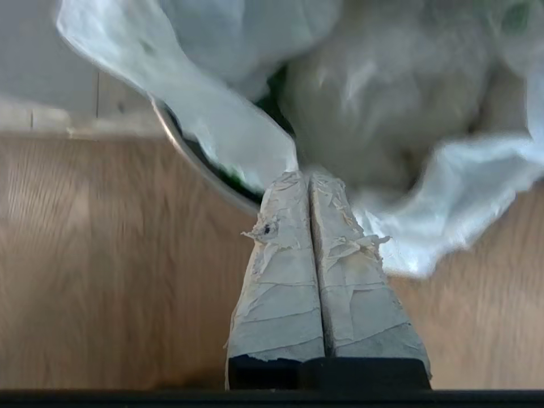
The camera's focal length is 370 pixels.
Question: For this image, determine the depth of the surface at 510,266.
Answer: 451 millimeters.

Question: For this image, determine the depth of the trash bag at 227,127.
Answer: 155 millimeters.

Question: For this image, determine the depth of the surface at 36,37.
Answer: 397 millimeters.

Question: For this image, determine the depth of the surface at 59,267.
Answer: 545 millimeters.

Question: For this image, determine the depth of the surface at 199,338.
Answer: 518 millimeters.

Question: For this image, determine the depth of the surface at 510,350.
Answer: 457 millimeters.

